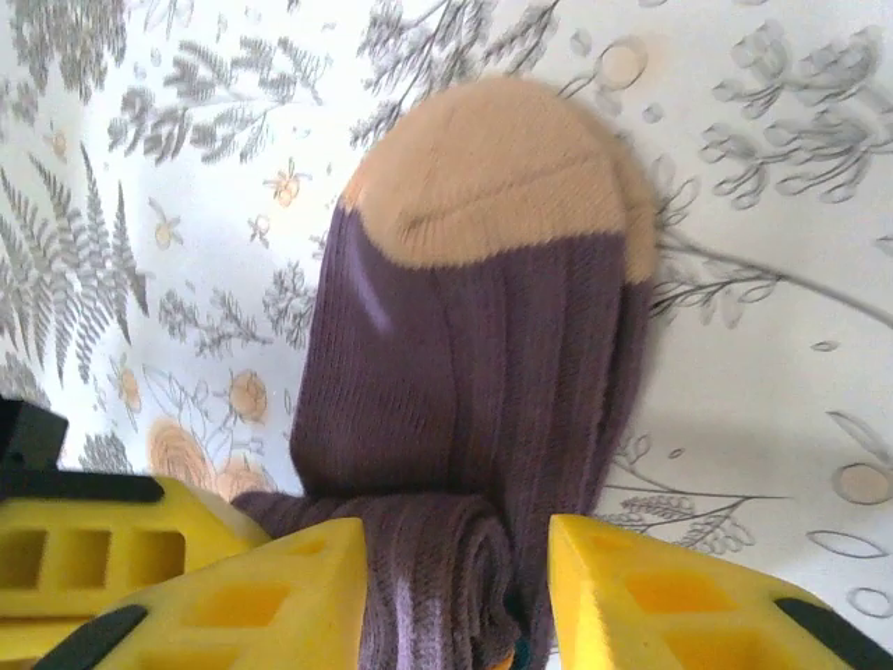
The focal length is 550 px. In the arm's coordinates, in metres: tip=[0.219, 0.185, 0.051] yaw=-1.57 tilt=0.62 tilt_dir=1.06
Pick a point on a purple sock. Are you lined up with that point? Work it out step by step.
Purple sock: pixel (461, 376)
Going straight down, the gripper lands at: (528, 479)
Gap right in the image ≈ -0.017 m
Gap up in the image ≈ 0.021 m
Image right, in the arm's axes = (cos(yaw), sin(yaw)) = (cos(-1.57), sin(-1.57)) = (0.001, -1.000)
Image up, in the arm's axes = (-sin(yaw), cos(yaw)) = (1.000, 0.001)
Move = gap right * image right + gap up * image up = -0.017 * (0.001, -1.000) + 0.021 * (1.000, 0.001) = (0.021, 0.017) m
Goal = tip + move = (0.219, 0.185) + (0.021, 0.017) = (0.240, 0.202) m
Length of the move = sqrt(0.021^2 + 0.017^2) = 0.027 m
Lined up (within 0.02 m)? 0.027 >= 0.02, so no
